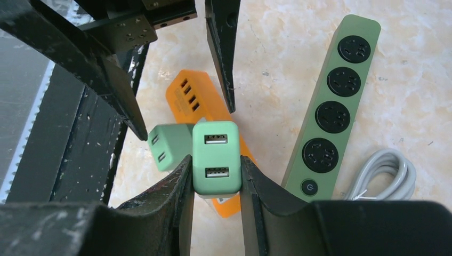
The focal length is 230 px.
### Putting the green power strip at x=309, y=178 into the spot the plug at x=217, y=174 currently occupies means moving it which way in the image, left or right?
left

### After exchanging the positions of the plug and the green power strip at x=309, y=178, would the camera see the green power strip at x=309, y=178 as the nearer of the two?
yes

### Tracing a straight line with your finger from the plug toward the green power strip at x=309, y=178, do you move left or right?
right

### If a gradient fades the image to black at its bottom edge, which of the orange socket strip at x=193, y=98 or the plug would be dimmed more?
the plug

### If the photo were rotated 90 degrees clockwise, which would be further left: the plug or the orange socket strip at x=193, y=98?
the plug

